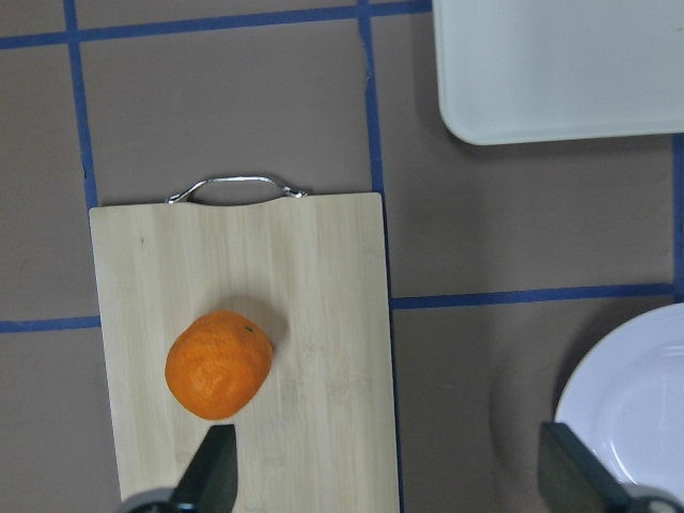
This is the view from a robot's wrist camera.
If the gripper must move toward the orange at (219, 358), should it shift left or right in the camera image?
left

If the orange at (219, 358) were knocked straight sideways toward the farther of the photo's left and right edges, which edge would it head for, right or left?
right

